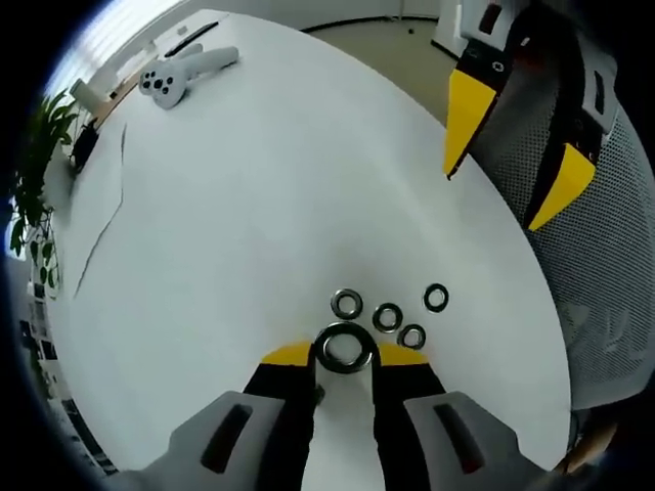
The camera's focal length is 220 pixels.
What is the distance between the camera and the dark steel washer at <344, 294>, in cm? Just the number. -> 13.3
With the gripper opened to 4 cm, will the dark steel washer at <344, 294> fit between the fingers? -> Yes
